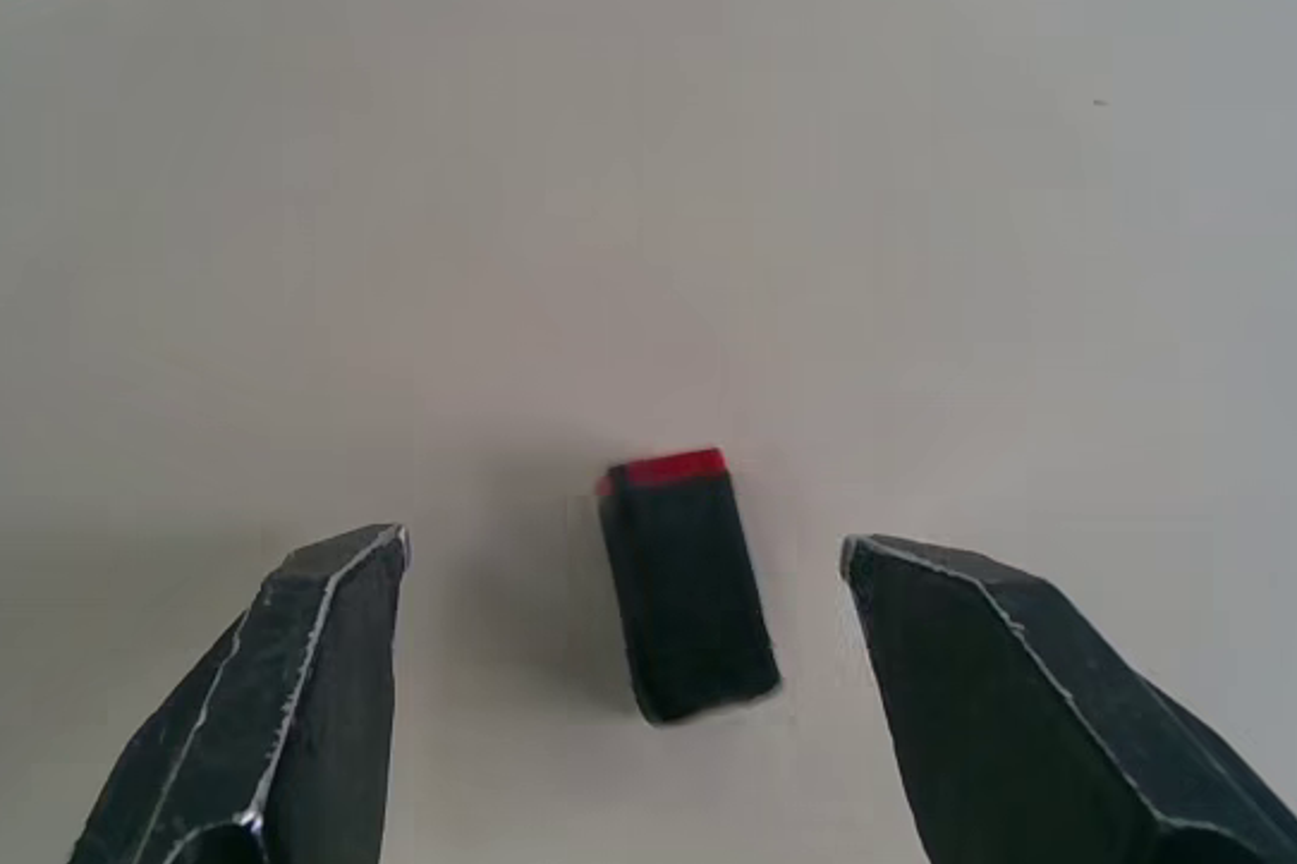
| the small dark red-tipped stub at x=692, y=613 width | 1.6 cm |
| the small dark red-tipped stub at x=692, y=613 distance from lens | 11.1 cm |
| the small dark red-tipped stub at x=692, y=613 long side | 3.1 cm |
